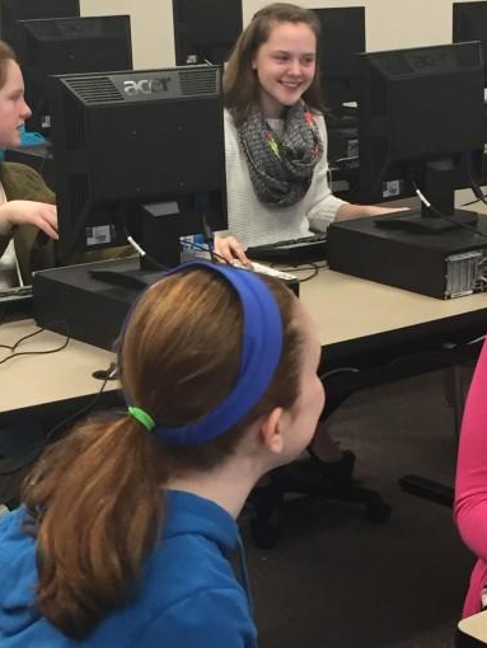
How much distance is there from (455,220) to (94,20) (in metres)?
2.28

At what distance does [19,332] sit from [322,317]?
2.04ft

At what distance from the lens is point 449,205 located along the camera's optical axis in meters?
3.21

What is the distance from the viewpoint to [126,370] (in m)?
1.30

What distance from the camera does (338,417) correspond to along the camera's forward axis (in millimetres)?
4448

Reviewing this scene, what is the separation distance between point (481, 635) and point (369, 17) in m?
4.97

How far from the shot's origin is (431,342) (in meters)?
3.00

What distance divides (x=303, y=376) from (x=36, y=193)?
1.99 metres

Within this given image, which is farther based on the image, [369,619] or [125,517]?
[369,619]

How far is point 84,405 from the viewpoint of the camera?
2405mm

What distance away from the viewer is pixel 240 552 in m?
1.35

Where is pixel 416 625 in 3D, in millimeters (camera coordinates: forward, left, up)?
(3091, -396, -691)

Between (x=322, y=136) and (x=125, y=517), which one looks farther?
(x=322, y=136)

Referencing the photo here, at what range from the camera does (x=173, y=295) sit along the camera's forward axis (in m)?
1.28

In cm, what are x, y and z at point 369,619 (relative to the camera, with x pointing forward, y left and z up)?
(312, -29, -68)

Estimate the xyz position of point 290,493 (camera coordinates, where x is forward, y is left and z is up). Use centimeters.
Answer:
(372, -13, -46)

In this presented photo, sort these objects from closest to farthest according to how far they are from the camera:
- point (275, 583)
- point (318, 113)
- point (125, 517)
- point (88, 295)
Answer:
point (125, 517), point (88, 295), point (275, 583), point (318, 113)

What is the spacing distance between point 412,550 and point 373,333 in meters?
0.94

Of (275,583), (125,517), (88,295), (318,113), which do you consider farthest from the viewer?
(318,113)

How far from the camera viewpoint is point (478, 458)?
6.44 feet

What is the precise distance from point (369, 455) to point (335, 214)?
0.78 meters

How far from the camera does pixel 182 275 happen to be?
51.5 inches

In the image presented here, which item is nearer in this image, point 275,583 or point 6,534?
point 6,534
